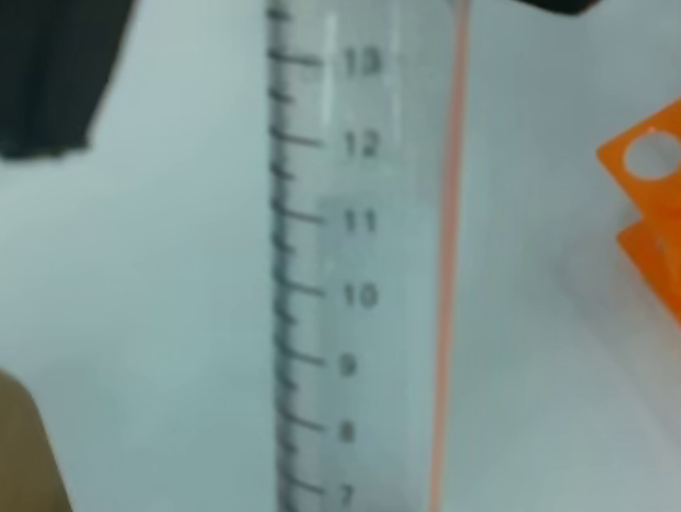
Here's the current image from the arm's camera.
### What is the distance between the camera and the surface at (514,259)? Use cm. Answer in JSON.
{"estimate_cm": 39.1}

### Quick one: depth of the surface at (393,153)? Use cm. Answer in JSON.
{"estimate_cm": 9.5}

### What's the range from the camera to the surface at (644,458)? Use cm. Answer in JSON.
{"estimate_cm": 34.5}

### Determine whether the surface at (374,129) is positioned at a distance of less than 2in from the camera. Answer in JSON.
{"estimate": false}

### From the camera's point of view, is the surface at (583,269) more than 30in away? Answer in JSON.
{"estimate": false}

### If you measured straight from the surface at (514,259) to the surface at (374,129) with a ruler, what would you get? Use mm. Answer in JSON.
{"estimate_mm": 302}

